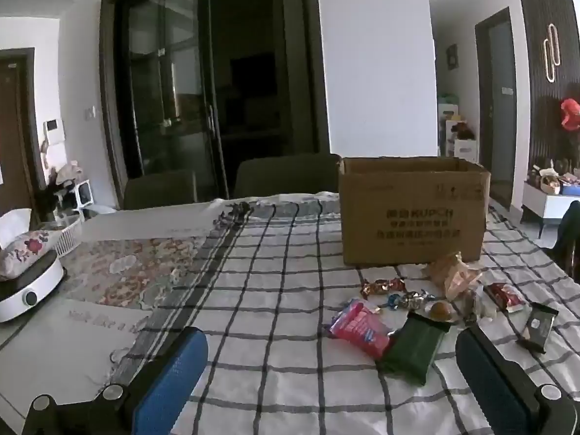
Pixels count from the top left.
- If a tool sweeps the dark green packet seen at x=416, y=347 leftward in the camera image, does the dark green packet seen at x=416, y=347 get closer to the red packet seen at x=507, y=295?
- no
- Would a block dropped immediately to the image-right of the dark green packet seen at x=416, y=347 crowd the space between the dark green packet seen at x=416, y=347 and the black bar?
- yes
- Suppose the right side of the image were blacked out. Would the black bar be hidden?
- yes
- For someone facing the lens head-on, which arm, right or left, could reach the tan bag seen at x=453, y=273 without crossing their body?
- left
